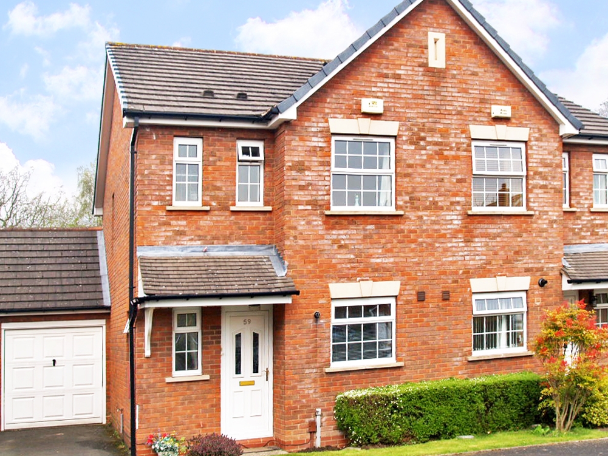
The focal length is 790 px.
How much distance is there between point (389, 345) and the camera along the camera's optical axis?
593 inches

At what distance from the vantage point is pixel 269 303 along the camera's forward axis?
14194 mm

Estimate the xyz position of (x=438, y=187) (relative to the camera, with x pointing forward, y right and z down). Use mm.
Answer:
(15437, 2648, -791)

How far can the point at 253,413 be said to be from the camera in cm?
1471

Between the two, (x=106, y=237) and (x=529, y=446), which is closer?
(x=529, y=446)

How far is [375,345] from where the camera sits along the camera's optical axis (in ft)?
49.0

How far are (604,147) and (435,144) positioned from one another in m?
4.92

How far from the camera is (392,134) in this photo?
49.6 feet

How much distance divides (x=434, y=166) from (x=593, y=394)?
537cm

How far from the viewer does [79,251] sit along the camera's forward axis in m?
20.1

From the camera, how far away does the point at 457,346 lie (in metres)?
15.5

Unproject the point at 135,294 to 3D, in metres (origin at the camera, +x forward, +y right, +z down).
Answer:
(14.76, -3.12, 1.23)

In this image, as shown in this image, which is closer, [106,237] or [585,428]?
[585,428]

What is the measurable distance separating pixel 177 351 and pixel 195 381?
640 mm

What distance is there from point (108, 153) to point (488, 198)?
967 cm

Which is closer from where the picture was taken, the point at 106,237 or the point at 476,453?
the point at 476,453

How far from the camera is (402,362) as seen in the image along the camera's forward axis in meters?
15.0

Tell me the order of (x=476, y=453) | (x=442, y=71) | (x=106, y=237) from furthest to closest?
(x=106, y=237)
(x=442, y=71)
(x=476, y=453)

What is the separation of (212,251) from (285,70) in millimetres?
5158

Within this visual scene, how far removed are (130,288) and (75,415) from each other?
195 inches

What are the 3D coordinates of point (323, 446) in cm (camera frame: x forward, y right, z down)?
(1427, 35, 393)

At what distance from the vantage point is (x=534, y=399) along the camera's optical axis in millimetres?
15339

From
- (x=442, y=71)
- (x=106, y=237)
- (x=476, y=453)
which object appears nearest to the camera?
(x=476, y=453)
